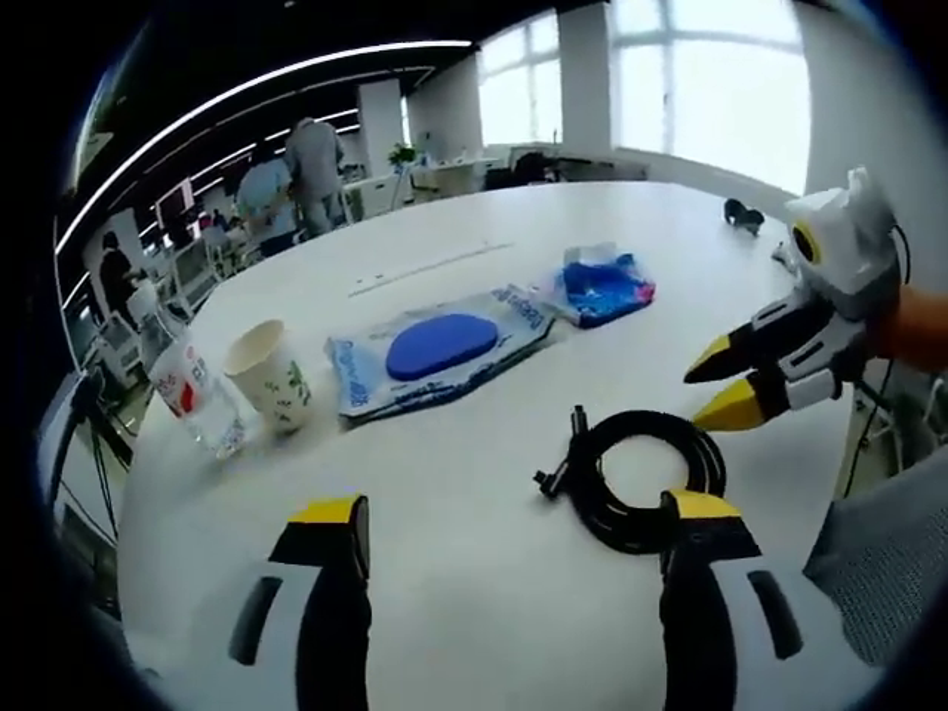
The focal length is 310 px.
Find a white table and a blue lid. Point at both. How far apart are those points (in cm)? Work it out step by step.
White table: at (445, 474), depth: about 19.8 cm
Blue lid: at (440, 344), depth: about 28.9 cm
Offset in the image plane: about 9.4 cm
Depth offset = 28.9 - 19.8 = 9.1 cm
Total distance = sqrt(offset in the image plane^2 + depth offset^2) = sqrt(9.4^2 + 9.1^2) = 13.1 cm
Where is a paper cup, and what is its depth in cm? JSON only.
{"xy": [271, 375], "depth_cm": 19.1}
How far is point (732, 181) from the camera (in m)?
1.429
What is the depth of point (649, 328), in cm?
31.1
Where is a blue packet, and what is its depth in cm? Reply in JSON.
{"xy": [600, 285], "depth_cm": 35.5}
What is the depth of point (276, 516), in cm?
16.6
